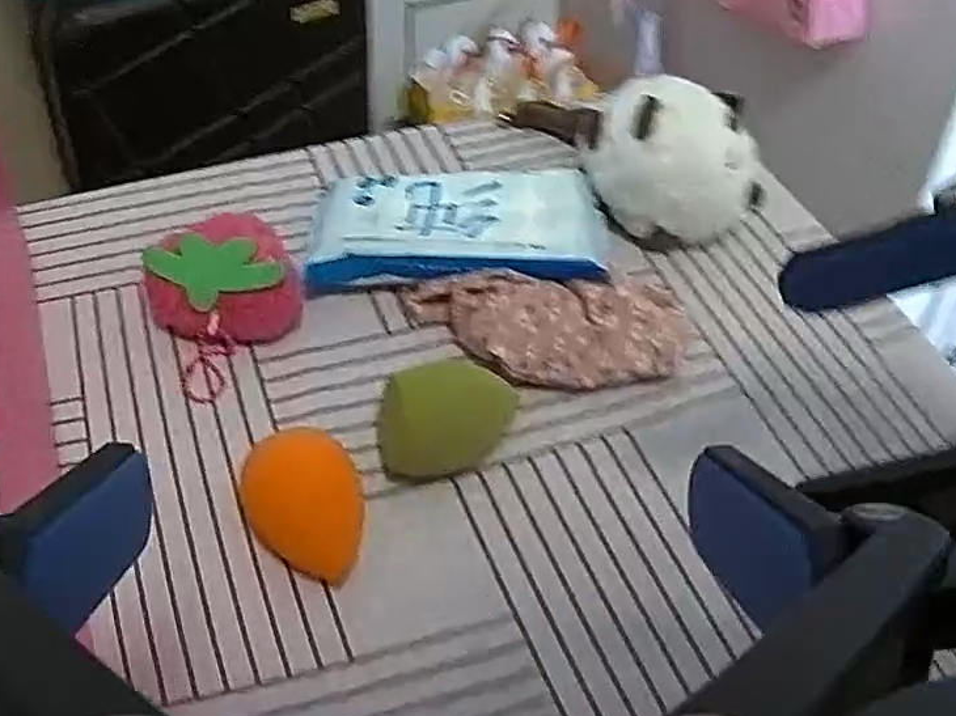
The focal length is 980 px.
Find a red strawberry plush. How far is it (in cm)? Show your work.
Position in the image: (225, 266)
Edges: (144, 290), (297, 271)
Apparent span = sqrt((297 - 144)**2 + (290 - 271)**2) = 154 px
Actual span ~ 5.9 cm
Distance from the camera = focal length * actual span / apparent span = 980 * 5.9 / 154 = 37.5 cm
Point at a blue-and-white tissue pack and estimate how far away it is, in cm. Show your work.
Position in the image: (379, 231)
Edges: (311, 236), (604, 220)
Apparent span = sqrt((604 - 311)**2 + (236 - 220)**2) = 293 px
Actual span ~ 11.8 cm
Distance from the camera = focal length * actual span / apparent span = 980 * 11.8 / 293 = 39.5 cm
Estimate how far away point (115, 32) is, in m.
0.878
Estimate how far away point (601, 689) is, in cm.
26.9
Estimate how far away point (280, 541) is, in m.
0.288
